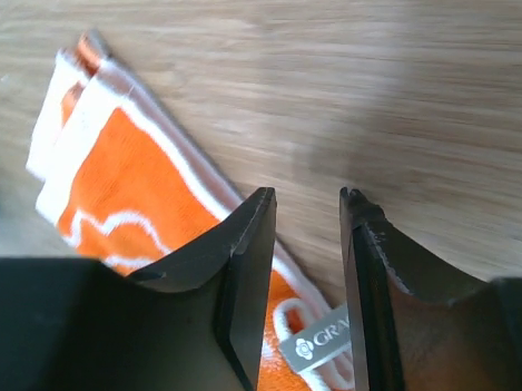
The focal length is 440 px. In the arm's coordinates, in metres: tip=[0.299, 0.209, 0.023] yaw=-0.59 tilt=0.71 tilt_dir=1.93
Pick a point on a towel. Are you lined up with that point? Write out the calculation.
Towel: at (133, 191)
Where the gripper would land if lowered vertically: (323, 185)
Gap right in the image ≈ -0.101 m
Gap up in the image ≈ -0.033 m
Image right, in the arm's axes = (cos(yaw), sin(yaw)) = (cos(-0.59), sin(-0.59)) = (0.831, -0.556)
Image up, in the arm's axes = (-sin(yaw), cos(yaw)) = (0.556, 0.831)
Move = gap right × image right + gap up × image up = -0.101 × (0.831, -0.556) + (-0.033) × (0.556, 0.831) = (-0.102, 0.029) m
New position = tip + move = (0.299, 0.209) + (-0.102, 0.029) = (0.197, 0.238) m
Length of the move = √((-0.102)² + 0.029²) = 0.106 m
Lined up (within 0.02 m)? 0.106 ≥ 0.02, so no
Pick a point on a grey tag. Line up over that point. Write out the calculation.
Grey tag: at (321, 341)
Where the gripper would land if lowered vertically: (323, 185)
Gap right in the image ≈ 0.015 m
Gap up in the image ≈ -0.050 m
Image right, in the arm's axes = (cos(yaw), sin(yaw)) = (cos(-0.59), sin(-0.59)) = (0.831, -0.556)
Image up, in the arm's axes = (-sin(yaw), cos(yaw)) = (0.556, 0.831)
Move = gap right × image right + gap up × image up = 0.015 × (0.831, -0.556) + (-0.050) × (0.556, 0.831) = (-0.015, -0.050) m
New position = tip + move = (0.299, 0.209) + (-0.015, -0.050) = (0.284, 0.159) m
Length of the move = √((-0.015)² + (-0.050)²) = 0.052 m
Lined up before moving (within 0.02 m)? 0.052 ≥ 0.02, so no
